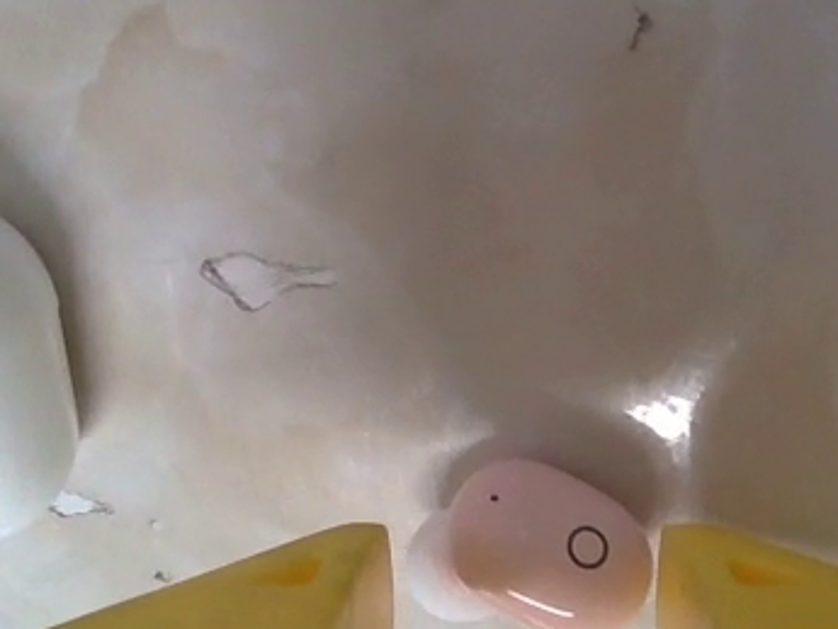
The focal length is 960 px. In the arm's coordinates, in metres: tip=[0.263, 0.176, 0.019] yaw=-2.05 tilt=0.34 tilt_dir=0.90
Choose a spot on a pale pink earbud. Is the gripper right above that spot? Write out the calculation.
Pale pink earbud: pixel (533, 550)
Where the gripper would land: (529, 563)
Gap right in the image ≈ 0.000 m
Gap up in the image ≈ 0.001 m
Image right, in the arm's axes = (cos(yaw), sin(yaw)) = (cos(-2.05), sin(-2.05)) = (-0.461, -0.887)
Image up, in the arm's axes = (-sin(yaw), cos(yaw)) = (0.887, -0.461)
Move = gap right · image right + gap up · image up = 0.000 · (-0.461, -0.887) + 0.001 · (0.887, -0.461) = (0.001, 0.000) m
Target = tip + move = (0.263, 0.176) + (0.001, 0.000) = (0.264, 0.176) m
Length of the move = √(0.001² + 0.000²) = 0.001 m
Lined up (within 0.02 m)? 0.001 < 0.02, so yes
